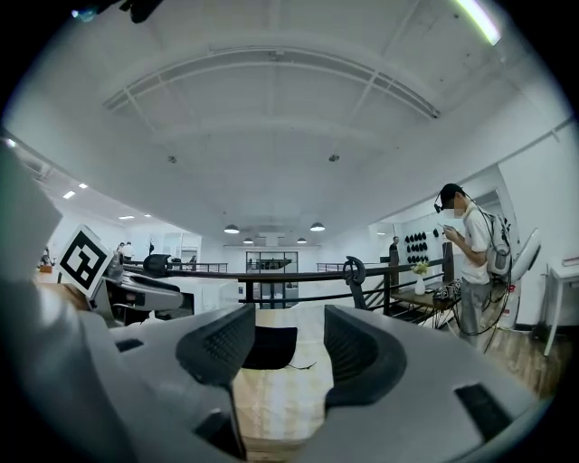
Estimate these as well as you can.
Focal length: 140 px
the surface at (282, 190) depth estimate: 4.05 m.
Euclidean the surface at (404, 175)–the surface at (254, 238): 6.54 m.
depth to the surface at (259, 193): 4.11 m.
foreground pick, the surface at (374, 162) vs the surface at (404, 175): The surface at (404, 175).
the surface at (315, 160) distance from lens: 2.97 m.
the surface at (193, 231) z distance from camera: 4.33 m.
